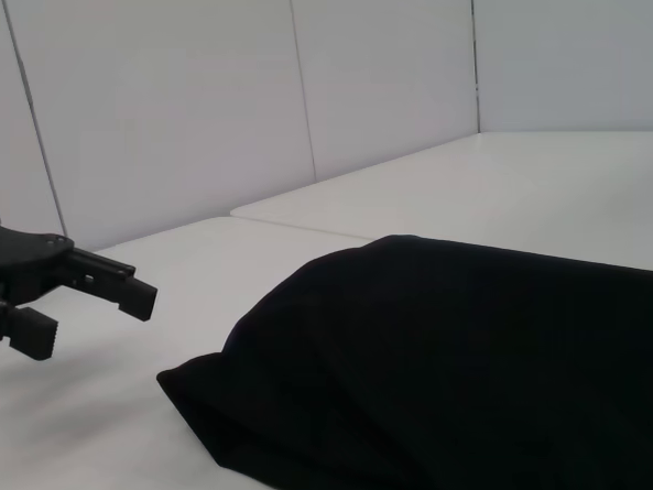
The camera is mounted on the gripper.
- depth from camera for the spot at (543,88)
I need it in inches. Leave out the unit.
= 44.1
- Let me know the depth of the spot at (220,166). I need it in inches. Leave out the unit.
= 36.5
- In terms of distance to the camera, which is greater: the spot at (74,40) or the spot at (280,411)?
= spot at (74,40)
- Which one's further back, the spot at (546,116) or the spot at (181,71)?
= spot at (546,116)
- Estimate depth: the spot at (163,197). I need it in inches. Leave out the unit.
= 34.7
